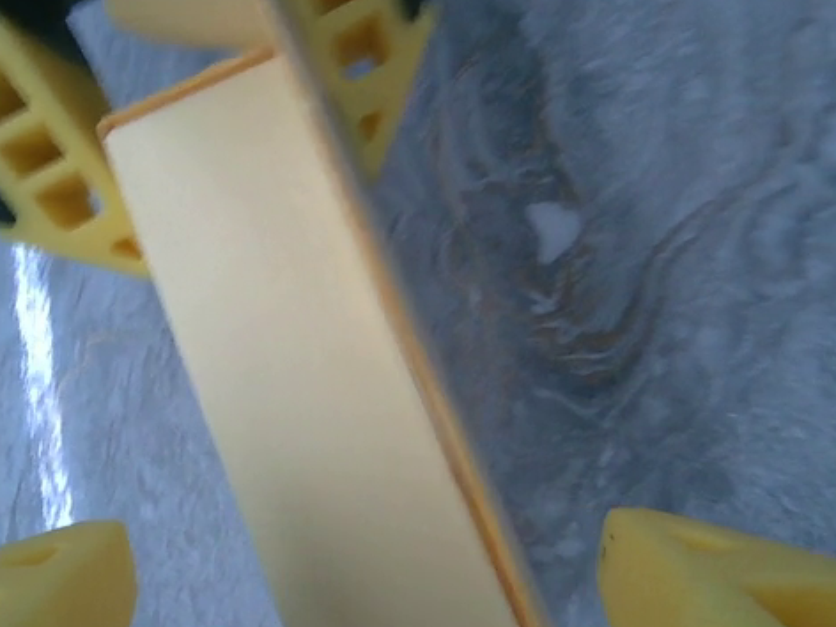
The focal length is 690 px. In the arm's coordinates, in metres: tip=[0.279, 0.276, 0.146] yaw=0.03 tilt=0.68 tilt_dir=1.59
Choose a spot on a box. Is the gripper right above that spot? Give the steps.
Box: at (303, 425)
Spot straight below the gripper: (364, 531)
Gap right in the picture ≈ -0.009 m
Gap up in the picture ≈ 0.017 m
Picture right, in the arm's axes = (cos(yaw), sin(yaw)) = (cos(0.03), sin(0.03)) = (1.000, 0.030)
Picture up, in the arm's axes = (-sin(yaw), cos(yaw)) = (-0.030, 1.000)
Move = gap right × picture right + gap up × picture up = -0.009 × (1.000, 0.030) + 0.017 × (-0.030, 1.000) = (-0.010, 0.017) m
Target = tip + move = (0.279, 0.276) + (-0.010, 0.017) = (0.269, 0.293) m
Length of the move = √((-0.010)² + 0.017²) = 0.01972 m
Lined up (within 0.02 m)? 0.01972 < 0.02, so yes
